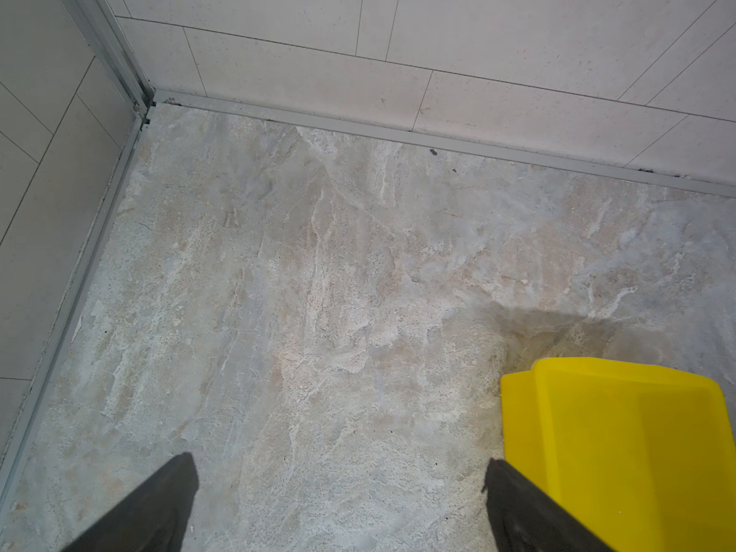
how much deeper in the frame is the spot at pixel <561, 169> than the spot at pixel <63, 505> Around 0.210 meters, I think.
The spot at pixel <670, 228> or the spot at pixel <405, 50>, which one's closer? The spot at pixel <405, 50>.
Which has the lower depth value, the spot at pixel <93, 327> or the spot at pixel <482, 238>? The spot at pixel <93, 327> is closest.
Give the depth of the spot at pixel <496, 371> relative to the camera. I'd say 0.356 meters.
